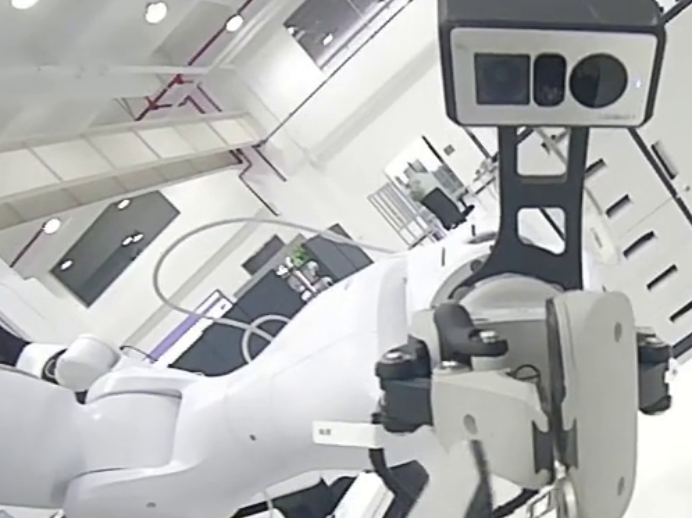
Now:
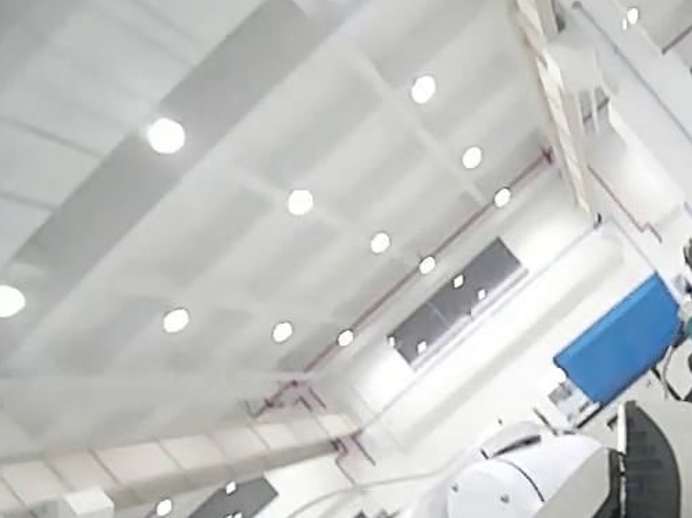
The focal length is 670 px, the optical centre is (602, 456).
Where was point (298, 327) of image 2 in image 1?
[174, 6]
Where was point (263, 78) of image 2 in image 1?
out of view
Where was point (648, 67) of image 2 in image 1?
out of view
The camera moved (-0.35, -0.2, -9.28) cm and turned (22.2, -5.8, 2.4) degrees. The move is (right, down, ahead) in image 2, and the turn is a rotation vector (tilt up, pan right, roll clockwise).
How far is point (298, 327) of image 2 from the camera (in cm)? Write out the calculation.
Same point in image 1: (174, 6)
Lens distortion: too large to triangulate
Depth by eye ≈ 599.8 cm
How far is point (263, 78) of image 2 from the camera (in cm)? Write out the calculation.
Same point in image 1: out of view, so can't triangulate
Depth by eye ≈ 364.7 cm
